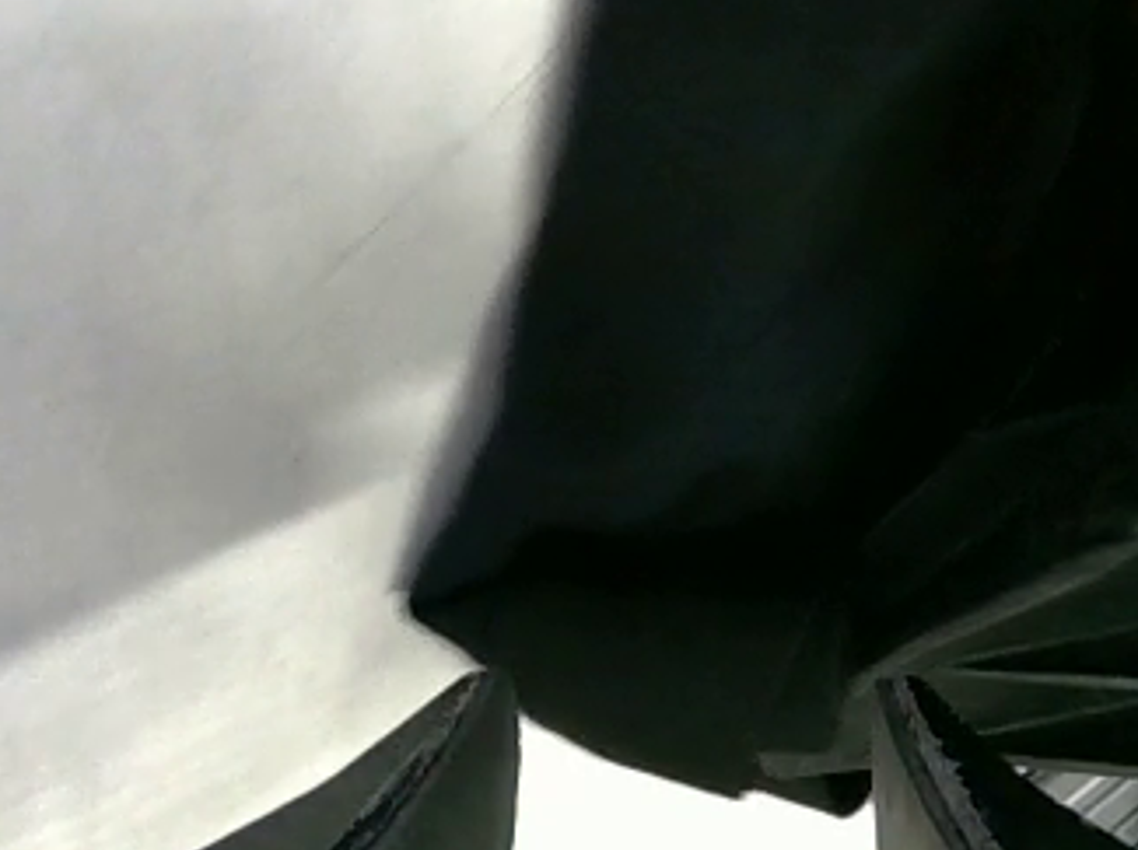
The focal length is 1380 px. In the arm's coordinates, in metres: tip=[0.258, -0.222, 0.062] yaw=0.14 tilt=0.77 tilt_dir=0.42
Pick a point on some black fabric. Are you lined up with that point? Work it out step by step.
Black fabric: pixel (779, 288)
Going straight down, the gripper lands at: (444, 487)
Error right in the picture ≈ 0.051 m
Error up in the picture ≈ 0.013 m
Picture right, in the arm's axes = (cos(yaw), sin(yaw)) = (cos(0.14), sin(0.14)) = (0.990, 0.140)
Picture up, in the arm's axes = (-sin(yaw), cos(yaw)) = (-0.140, 0.990)
Move = error right × picture right + error up × picture up = 0.051 × (0.990, 0.140) + 0.013 × (-0.140, 0.990) = (0.049, 0.020) m
Target = tip + move = (0.258, -0.222) + (0.049, 0.020) = (0.307, -0.202) m
Length of the move = √(0.049² + 0.020²) = 0.053 m
Lined up (within 0.02 m)? 0.053 ≥ 0.02, so no
